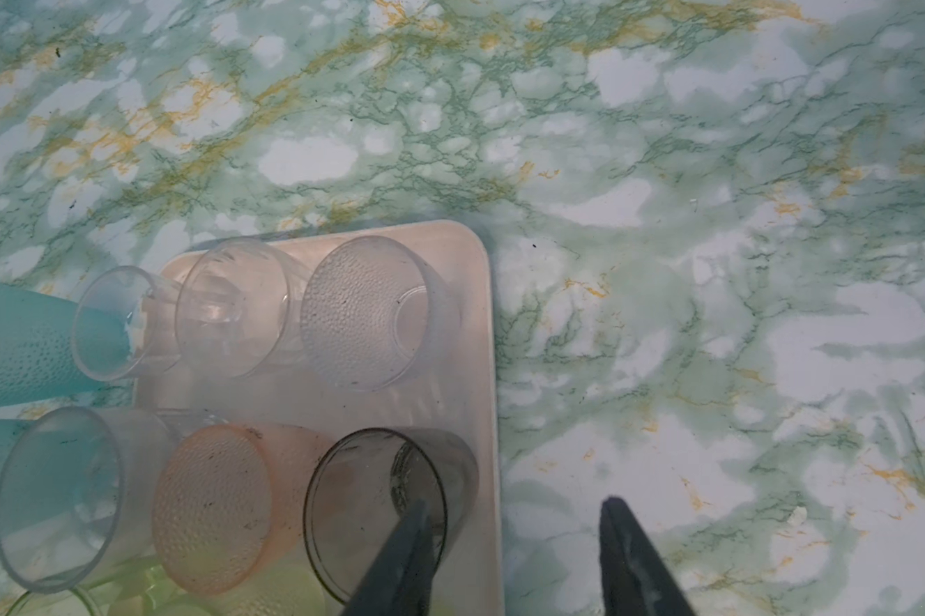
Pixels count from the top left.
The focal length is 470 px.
<question>Along the line the hand is pointing, how far ahead of the fingertips does the tray near (450,401) lie? Reply in plain English.</question>
<answer>The forward distance from the fingertips along the tool axis to the tray near (450,401) is 6.5 inches.</answer>
<question>What's the sideways correction so the jaws line up with the tray near (450,401)? Reply in plain English.</question>
<answer>Lining my fingers up with the tray near (450,401) takes a sideways move of 1.4 inches to the left.</answer>
